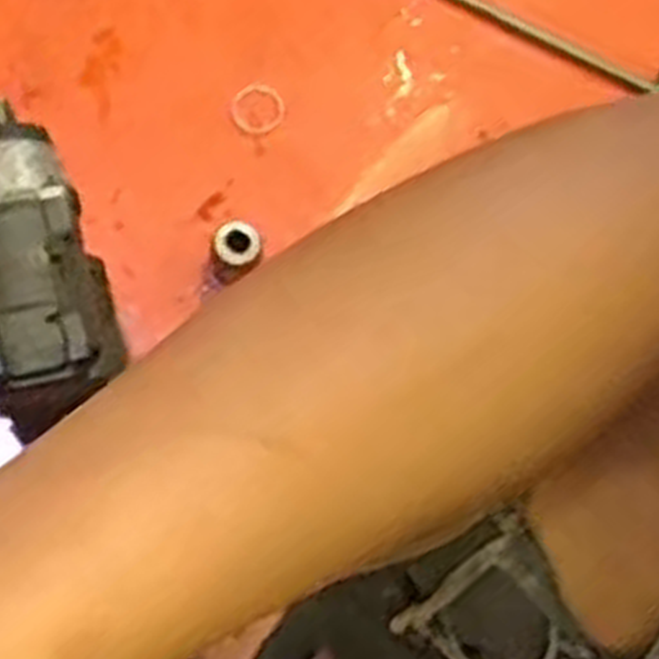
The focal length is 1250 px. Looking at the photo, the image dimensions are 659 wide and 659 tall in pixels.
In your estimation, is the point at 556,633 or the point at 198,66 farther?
the point at 198,66

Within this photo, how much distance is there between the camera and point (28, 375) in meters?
0.573

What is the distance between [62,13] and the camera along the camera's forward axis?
90.2 centimetres

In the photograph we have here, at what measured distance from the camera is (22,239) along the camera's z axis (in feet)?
1.917

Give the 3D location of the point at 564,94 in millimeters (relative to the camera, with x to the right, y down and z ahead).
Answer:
(174, -175, 930)

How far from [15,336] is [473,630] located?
266 mm

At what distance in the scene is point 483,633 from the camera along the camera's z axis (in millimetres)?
416

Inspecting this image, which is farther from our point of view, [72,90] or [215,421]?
[72,90]

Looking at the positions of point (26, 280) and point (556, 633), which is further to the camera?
point (26, 280)

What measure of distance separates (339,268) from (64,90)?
2.221ft

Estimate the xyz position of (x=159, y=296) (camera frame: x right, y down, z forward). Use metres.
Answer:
(-0.117, -0.023, 0.852)

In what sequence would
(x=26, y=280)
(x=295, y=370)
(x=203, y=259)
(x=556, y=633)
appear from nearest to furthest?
(x=295, y=370), (x=556, y=633), (x=26, y=280), (x=203, y=259)

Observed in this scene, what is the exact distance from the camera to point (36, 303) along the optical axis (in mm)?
578

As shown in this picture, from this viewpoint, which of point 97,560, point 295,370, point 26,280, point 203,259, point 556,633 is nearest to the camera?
point 97,560

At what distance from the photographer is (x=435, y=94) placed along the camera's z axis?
930mm

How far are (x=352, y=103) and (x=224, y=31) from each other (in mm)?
109

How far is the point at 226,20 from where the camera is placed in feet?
2.982

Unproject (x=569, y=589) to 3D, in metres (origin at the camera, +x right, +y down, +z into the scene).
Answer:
(0.072, 0.078, 0.386)

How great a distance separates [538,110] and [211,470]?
2.417ft

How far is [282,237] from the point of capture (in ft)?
2.849

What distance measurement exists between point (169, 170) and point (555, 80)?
29.8cm

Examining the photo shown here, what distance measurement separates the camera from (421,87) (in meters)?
0.929
